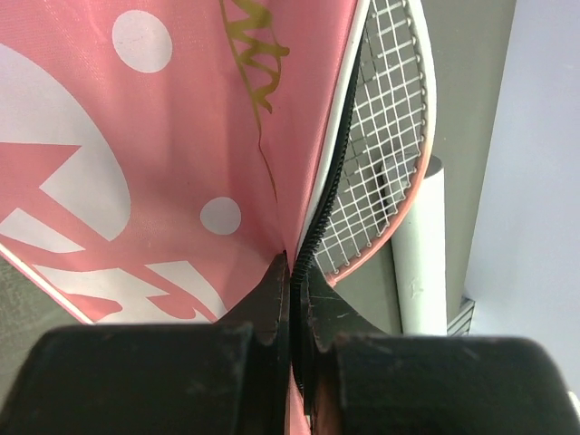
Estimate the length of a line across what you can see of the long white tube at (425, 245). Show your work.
Real size ≈ 6.4 cm
Edges: (392, 246), (444, 245)
Size in pixels = √((444 - 392)² + (246 - 245)²) = 52 px
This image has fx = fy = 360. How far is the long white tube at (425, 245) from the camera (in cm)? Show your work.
Distance from the camera = focal length × real size / size in pixels = 360 × 6.4 / 52 = 44.3 cm
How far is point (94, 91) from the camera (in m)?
0.181
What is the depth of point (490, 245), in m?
0.721
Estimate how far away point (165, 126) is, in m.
0.189
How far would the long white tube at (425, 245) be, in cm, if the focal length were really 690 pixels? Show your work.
Distance from the camera = focal length × real size / size in pixels = 690 × 6.4 / 52 = 84.9 cm
